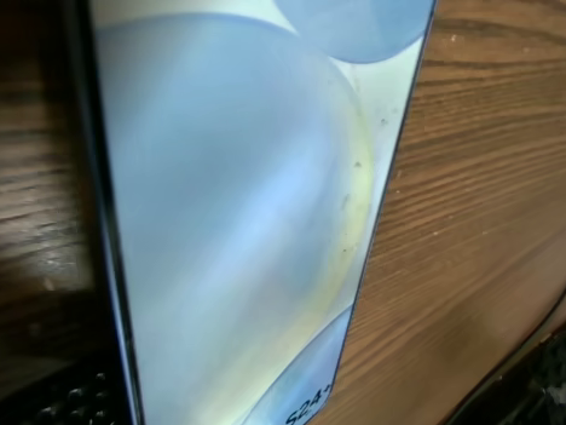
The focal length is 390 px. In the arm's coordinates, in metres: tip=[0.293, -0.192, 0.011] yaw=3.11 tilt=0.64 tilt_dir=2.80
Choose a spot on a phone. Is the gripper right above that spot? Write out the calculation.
Phone: at (246, 92)
Where the gripper would land: (291, 315)
Error right in the image: about -0.005 m
Error up in the image: about 0.061 m
Image right, in the arm's axes = (cos(yaw), sin(yaw)) = (cos(3.11), sin(3.11)) = (-1.000, 0.032)
Image up, in the arm's axes = (-sin(yaw), cos(yaw)) = (-0.032, -1.000)
Move = error right * image right + error up * image up = -0.005 * (-1.000, 0.032) + 0.061 * (-0.032, -1.000) = (0.003, -0.061) m
New position = tip + move = (0.293, -0.192) + (0.003, -0.061) = (0.296, -0.253) m
Distance to move = sqrt(0.003^2 + (-0.061)^2) = 0.061 m
Lined up (within 0.02 m)? 0.061 >= 0.02, so no
